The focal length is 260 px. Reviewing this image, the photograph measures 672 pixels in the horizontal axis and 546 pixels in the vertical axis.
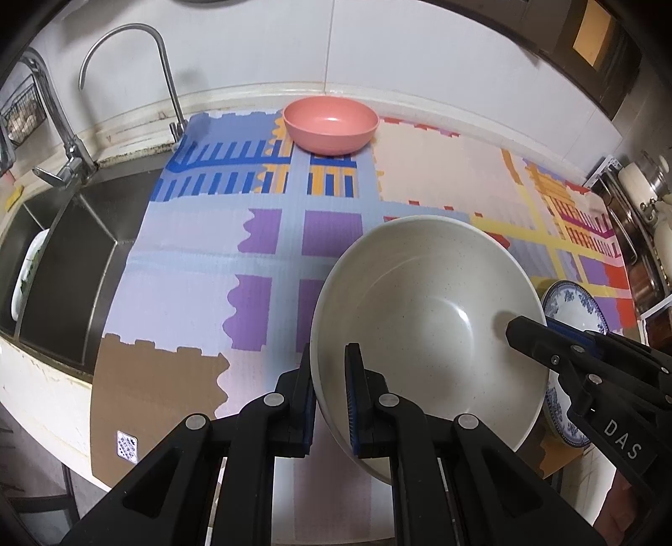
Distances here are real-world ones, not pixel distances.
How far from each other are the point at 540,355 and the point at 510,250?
0.245 metres

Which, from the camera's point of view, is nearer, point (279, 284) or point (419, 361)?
point (419, 361)

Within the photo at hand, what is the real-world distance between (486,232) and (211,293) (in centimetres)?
32.6

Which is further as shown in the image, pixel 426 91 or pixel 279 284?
pixel 426 91

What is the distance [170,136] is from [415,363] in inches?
19.62

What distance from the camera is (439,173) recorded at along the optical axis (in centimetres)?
32.5

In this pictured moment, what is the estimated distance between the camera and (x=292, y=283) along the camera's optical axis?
23.1 cm

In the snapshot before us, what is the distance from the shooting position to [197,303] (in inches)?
8.40

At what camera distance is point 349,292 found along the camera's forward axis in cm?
12.7

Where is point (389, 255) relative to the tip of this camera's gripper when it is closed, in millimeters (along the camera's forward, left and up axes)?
(2, -29, 51)

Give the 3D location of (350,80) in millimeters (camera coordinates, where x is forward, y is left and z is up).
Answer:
(320, -27, 332)

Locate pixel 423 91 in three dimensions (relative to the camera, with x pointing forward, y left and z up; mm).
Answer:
(327, -153, 329)

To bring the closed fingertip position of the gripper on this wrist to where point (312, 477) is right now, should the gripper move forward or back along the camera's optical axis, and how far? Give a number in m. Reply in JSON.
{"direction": "forward", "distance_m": 0.029}

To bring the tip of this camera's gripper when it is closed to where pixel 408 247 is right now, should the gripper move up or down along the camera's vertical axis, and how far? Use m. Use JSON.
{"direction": "up", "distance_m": 0.055}

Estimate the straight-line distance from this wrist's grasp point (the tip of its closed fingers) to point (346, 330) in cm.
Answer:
1.4

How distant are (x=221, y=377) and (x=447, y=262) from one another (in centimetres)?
18.6

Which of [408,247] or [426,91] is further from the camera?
[426,91]

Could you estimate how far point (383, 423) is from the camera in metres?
0.070

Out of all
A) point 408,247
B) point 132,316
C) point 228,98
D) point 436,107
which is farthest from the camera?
point 436,107

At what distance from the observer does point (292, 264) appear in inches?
9.40

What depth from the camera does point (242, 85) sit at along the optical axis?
31.3 centimetres

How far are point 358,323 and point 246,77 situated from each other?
42.3cm

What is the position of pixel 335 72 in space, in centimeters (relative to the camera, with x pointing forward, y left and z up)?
(30.7, -0.4, 33.7)

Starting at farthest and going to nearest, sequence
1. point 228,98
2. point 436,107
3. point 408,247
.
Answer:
point 436,107 → point 228,98 → point 408,247

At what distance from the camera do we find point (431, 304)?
143 millimetres

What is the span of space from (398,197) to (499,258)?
195 millimetres

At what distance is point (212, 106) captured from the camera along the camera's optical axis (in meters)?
0.328
